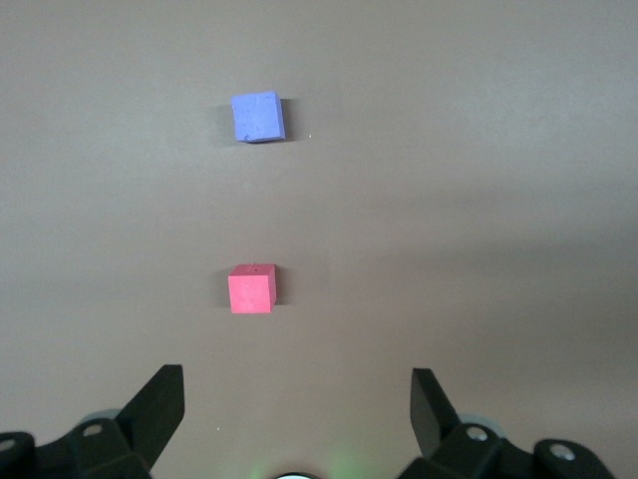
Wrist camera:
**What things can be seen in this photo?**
Two small cubes, one blue and one pink, lie on a plain grey surface in front of two black gripper fingers.

**How far is it from the red-pink cube located at [250, 288] over to the purple-blue cube located at [259, 117] in cm? Number only.**
24.3

**How far away from the viewer does the purple-blue cube located at [259, 117] sit in cm? Number only.**
51.7

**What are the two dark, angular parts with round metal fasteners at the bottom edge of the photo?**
Gripper fingers

**If you measured straight from pixel [606, 378] to pixel [398, 283] with a ruler, what would you get in cm? Number only.**
39.6

**Depth of the red-pink cube located at [250, 288] from the viewer in cm? Number only.**
57.0

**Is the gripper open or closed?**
Open

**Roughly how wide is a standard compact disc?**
A standard compact disc is about 12 centimetres across.

